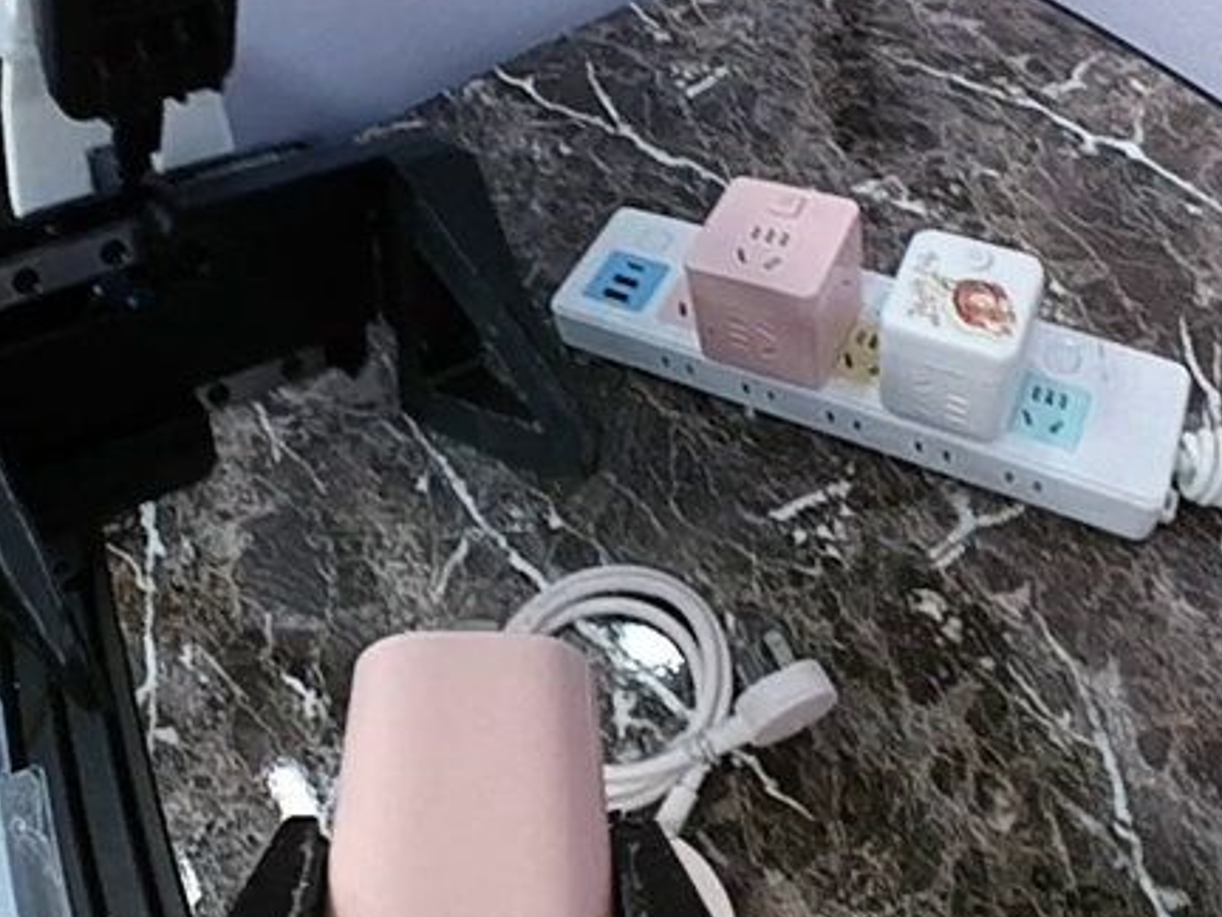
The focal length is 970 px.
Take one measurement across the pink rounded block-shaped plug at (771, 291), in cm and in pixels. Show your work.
Real size ≈ 8.1 cm
Endpoints: (754, 372), (795, 187)
Size in pixels = sqrt((795 - 754)^2 + (372 - 187)^2) = 189 px
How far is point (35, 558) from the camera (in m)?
0.137
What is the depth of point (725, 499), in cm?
41.2
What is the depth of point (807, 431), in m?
0.421
